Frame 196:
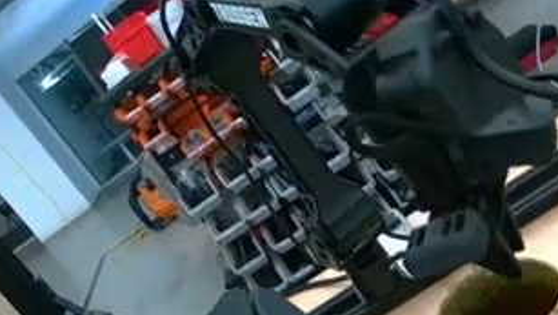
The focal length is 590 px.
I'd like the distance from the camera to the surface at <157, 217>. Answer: Approx. 4.88 m.
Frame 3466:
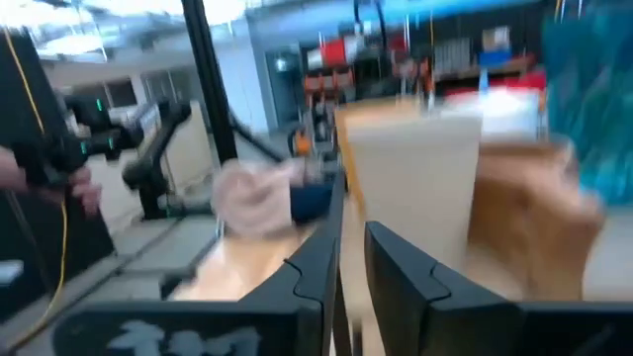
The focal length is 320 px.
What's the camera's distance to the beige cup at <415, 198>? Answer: Approx. 0.18 m.
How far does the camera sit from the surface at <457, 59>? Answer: Approx. 4.09 m.
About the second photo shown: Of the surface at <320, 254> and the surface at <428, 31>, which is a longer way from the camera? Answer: The surface at <428, 31>.
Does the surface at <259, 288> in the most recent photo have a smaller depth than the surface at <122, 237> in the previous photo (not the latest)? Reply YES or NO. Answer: YES.
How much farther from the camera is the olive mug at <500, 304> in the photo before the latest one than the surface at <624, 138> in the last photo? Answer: 0.26 m.
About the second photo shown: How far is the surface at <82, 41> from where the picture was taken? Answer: Approx. 3.52 m.
